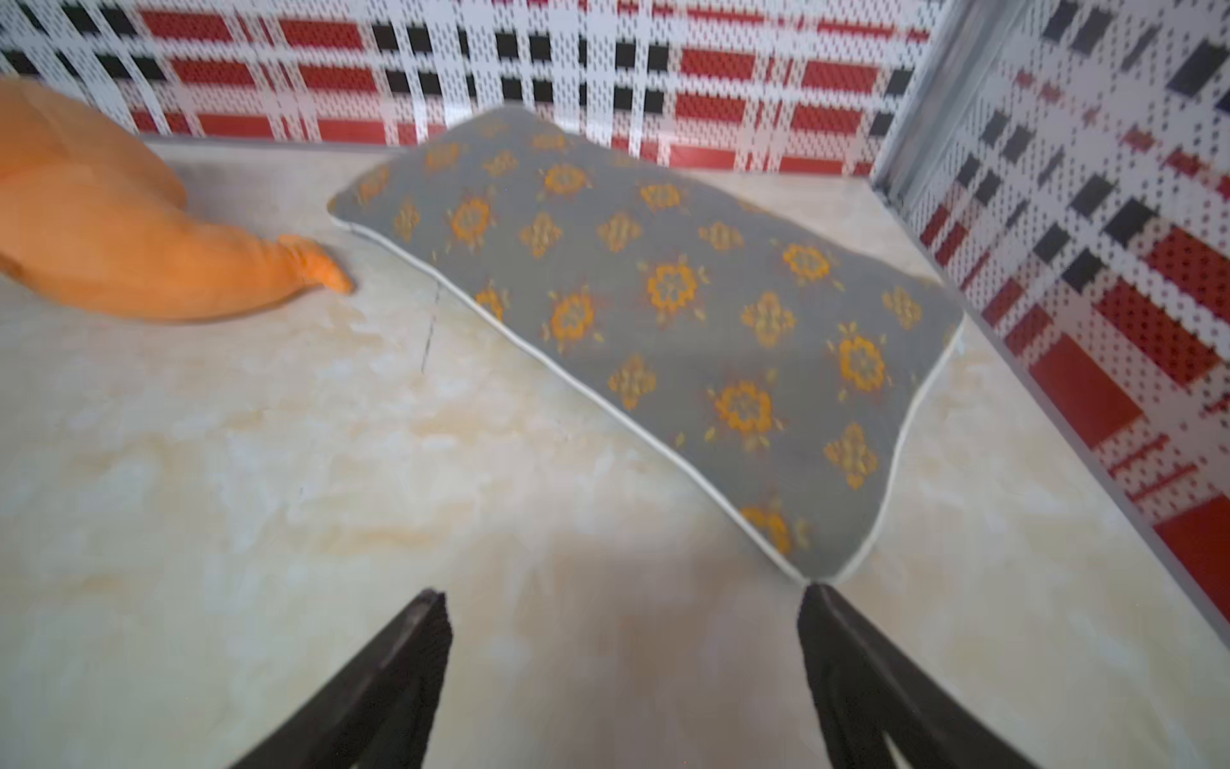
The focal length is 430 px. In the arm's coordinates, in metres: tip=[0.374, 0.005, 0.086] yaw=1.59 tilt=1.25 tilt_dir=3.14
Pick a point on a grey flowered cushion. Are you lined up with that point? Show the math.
Grey flowered cushion: pixel (758, 345)
Where the gripper would land if lowered straight down: (610, 698)
Error right in the picture ≈ 0.060 m
Error up in the picture ≈ 0.111 m
Picture right, in the arm's axes = (cos(yaw), sin(yaw)) = (cos(1.59), sin(1.59)) = (-0.019, 1.000)
Picture up, in the arm's axes = (-sin(yaw), cos(yaw)) = (-1.000, -0.019)
Move = error right × picture right + error up × picture up = 0.060 × (-0.019, 1.000) + 0.111 × (-1.000, -0.019) = (-0.112, 0.058) m
Goal = tip + move = (0.374, 0.005) + (-0.112, 0.058) = (0.262, 0.063) m
Distance to move = √((-0.112)² + 0.058²) = 0.126 m
Lined up (within 0.02 m)? 0.126 ≥ 0.02, so no
